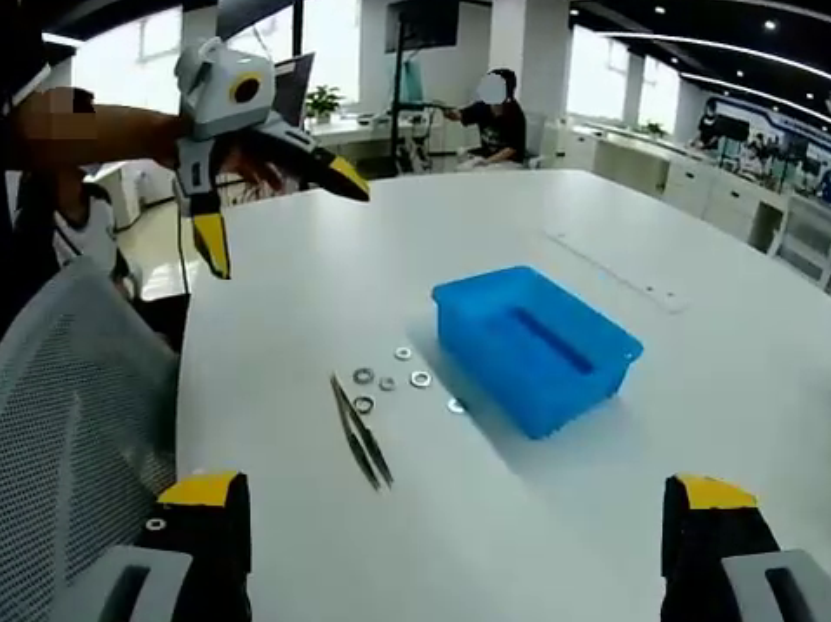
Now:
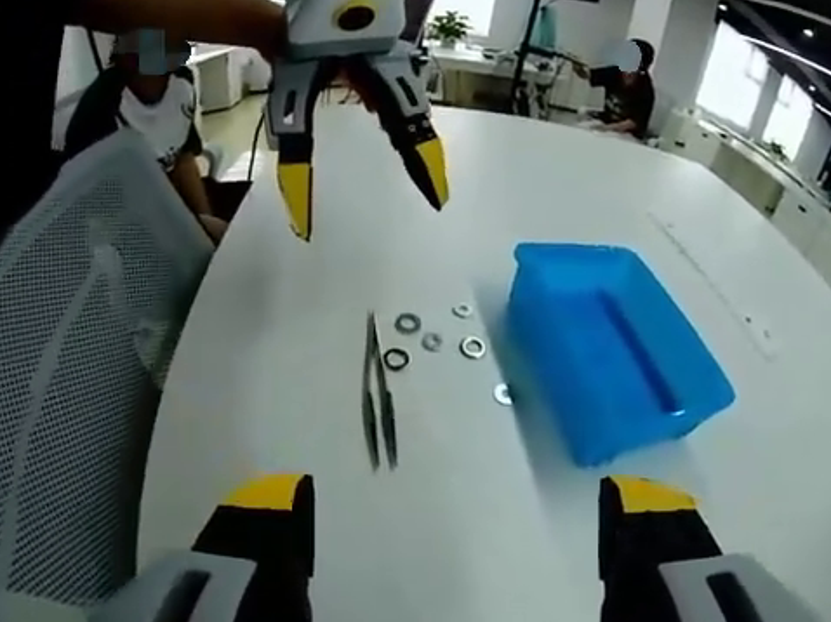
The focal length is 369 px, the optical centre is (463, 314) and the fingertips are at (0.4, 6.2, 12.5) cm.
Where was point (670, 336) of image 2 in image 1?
[577, 322]
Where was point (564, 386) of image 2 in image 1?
[500, 384]
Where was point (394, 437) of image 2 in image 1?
[384, 463]
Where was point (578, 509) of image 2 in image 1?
[540, 477]
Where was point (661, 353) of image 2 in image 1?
[574, 337]
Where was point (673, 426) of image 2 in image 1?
[602, 388]
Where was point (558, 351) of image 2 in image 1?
[488, 359]
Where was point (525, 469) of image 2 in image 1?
[493, 458]
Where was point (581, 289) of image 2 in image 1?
[494, 309]
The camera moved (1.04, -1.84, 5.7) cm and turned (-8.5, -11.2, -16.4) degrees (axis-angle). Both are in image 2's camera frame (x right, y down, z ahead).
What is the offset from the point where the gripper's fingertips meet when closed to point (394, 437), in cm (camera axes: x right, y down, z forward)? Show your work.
Match in image 1: (384, 463)
Lens distortion: small
With the camera's turn undone = (384, 463) rotated by (8.5, 11.2, 16.4) degrees = (430, 384)
Disparity in y = 384 − 437 = -53 px
Pixels from centre = 384 − 314 = 70 px
Depth = (focal length × move down − pixels from centre × move ahead) ÷ disparity = (369 × (-1.84) − 70 × 5.7) ÷ (-53) = (-678.96 − 399) ÷ (-53) = -1077.96 ÷ (-53) = 20.3 cm
Right of the camera ≈ -4.0 cm
Down from the camera ≈ 7.2 cm
From the fingertips = (right, down, depth) − fingertips = (-4.0, 7.2, 20.3) − (0.4, 6.2, 12.5) = (-4.4, 1.0, 7.8) cm
Is that point where the fingertips would close? no
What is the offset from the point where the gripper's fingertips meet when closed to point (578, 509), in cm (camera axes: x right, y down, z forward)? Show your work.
Match in image 1: (540, 477)
Lens distortion: too large to triangulate
Depth by eye ≈ 18.9 cm
Right of the camera ≈ 6.8 cm
Down from the camera ≈ 11.6 cm
From the fingertips = (right, down, depth) − fingertips = (6.8, 11.6, 18.9) − (0.4, 6.2, 12.5) = (6.4, 5.4, 6.4) cm
Is that point where the fingertips would close? no
